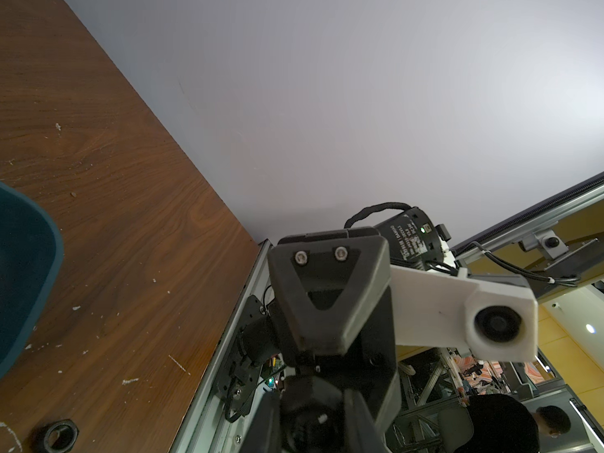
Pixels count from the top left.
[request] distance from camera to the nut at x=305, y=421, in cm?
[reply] 7.6
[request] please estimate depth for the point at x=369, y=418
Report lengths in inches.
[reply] 3.0
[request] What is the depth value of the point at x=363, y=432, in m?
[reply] 0.069
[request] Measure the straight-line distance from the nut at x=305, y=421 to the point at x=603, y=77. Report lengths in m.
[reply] 0.739
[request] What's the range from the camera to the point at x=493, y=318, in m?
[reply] 0.154
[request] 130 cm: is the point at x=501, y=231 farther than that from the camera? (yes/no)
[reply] no
